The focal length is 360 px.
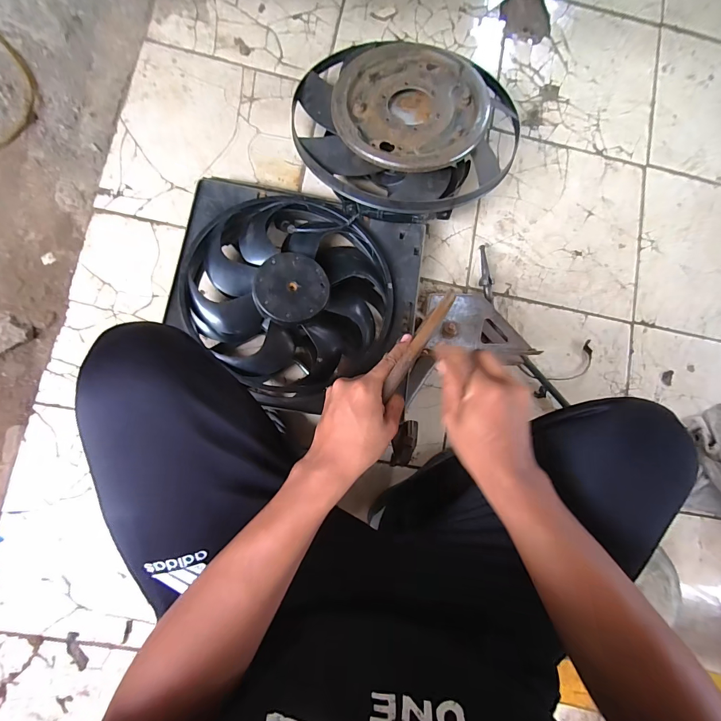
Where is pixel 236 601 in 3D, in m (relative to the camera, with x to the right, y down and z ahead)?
(-0.101, 0.196, 0.292)

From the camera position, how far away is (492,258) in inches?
31.73

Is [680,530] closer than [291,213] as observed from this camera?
No

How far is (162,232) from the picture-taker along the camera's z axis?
729mm

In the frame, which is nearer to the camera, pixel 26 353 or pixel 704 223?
pixel 26 353

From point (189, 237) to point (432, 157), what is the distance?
18.44 inches

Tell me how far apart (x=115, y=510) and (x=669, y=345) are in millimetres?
1076

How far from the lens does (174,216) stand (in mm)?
732

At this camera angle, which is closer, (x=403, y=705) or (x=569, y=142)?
(x=403, y=705)

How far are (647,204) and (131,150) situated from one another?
44.72 inches

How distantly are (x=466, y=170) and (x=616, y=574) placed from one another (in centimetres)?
69.8

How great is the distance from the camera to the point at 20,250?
2.241ft

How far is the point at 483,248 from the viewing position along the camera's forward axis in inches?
30.67

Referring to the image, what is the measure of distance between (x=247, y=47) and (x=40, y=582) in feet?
3.656

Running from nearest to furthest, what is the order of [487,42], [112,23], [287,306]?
[287,306] < [112,23] < [487,42]

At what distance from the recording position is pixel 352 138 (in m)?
0.656

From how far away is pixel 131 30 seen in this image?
725 millimetres

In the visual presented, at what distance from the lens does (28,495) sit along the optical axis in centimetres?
66.4

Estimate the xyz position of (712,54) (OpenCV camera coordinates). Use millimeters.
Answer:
(852, -741, 869)

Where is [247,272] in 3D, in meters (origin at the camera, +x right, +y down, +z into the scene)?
(-0.208, -0.163, 0.664)

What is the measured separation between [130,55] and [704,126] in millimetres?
1285

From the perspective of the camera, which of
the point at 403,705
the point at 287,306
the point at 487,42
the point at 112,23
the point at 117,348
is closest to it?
the point at 403,705

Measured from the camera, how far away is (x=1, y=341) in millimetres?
654
